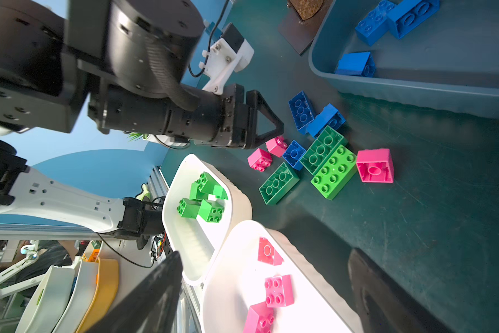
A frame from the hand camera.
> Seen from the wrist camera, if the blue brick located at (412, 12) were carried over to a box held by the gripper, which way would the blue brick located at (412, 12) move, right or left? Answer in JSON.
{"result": "left"}
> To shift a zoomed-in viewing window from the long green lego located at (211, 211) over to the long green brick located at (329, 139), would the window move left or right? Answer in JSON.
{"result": "right"}
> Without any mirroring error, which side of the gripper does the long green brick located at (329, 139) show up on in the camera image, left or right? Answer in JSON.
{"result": "right"}
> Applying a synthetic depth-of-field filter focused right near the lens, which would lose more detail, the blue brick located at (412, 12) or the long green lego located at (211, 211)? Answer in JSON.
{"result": "the long green lego"}
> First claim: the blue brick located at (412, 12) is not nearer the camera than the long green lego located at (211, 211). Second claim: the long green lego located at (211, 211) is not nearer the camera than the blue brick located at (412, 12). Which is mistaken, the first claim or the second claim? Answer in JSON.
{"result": "the first claim"}
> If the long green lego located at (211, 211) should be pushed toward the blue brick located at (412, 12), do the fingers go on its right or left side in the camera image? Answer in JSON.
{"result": "left"}
